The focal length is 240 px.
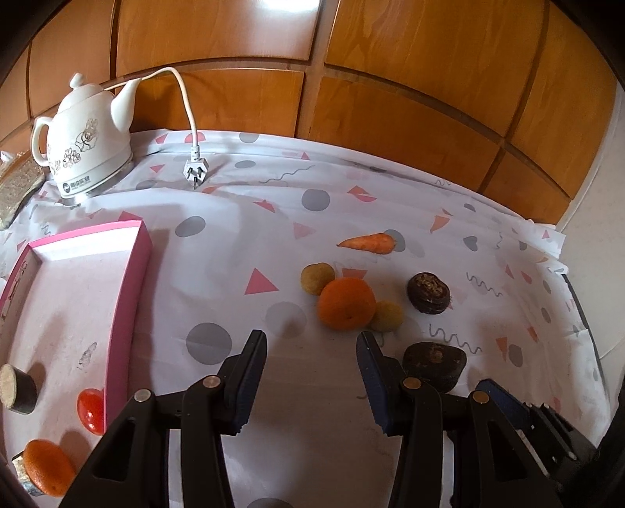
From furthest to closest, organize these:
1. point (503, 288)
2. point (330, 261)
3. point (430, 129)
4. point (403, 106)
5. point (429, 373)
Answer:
point (430, 129)
point (403, 106)
point (503, 288)
point (330, 261)
point (429, 373)

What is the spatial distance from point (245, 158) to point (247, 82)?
0.130m

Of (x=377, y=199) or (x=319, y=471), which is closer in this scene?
(x=319, y=471)

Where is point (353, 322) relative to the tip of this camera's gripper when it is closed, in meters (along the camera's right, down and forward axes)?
(0.030, 0.000, 0.031)

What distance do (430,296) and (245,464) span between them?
0.192 m

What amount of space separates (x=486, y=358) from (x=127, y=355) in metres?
0.302

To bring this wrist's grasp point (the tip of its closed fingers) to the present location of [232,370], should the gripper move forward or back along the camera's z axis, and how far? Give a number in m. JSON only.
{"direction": "back", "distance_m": 0.045}

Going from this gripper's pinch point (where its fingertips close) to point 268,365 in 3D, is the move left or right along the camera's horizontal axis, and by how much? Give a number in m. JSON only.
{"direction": "left", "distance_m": 0.027}

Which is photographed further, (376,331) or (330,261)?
(330,261)

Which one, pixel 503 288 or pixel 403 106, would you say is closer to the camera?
pixel 503 288

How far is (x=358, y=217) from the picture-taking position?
263 millimetres

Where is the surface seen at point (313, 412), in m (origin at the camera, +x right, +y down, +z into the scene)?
(0.002, 0.087, 0.130)

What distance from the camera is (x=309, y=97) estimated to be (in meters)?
0.303

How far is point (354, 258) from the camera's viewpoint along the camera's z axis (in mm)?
231

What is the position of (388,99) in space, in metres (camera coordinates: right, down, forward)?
(0.123, -0.272, 0.291)

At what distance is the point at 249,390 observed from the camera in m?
0.082

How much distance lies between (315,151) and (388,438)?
369 mm

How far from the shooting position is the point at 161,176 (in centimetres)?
26.5

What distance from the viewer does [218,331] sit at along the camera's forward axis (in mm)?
151

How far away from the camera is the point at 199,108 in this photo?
0.299 meters

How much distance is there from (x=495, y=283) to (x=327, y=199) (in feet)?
0.827

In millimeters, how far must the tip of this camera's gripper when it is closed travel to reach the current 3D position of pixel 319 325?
45

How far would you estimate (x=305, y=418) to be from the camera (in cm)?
12.7

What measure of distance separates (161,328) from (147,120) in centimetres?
39.9

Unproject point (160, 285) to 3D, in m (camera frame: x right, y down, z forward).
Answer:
(-0.116, 0.010, 0.160)

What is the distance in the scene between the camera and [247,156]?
0.327 meters

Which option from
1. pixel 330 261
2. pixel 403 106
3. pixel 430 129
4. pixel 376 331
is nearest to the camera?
pixel 376 331
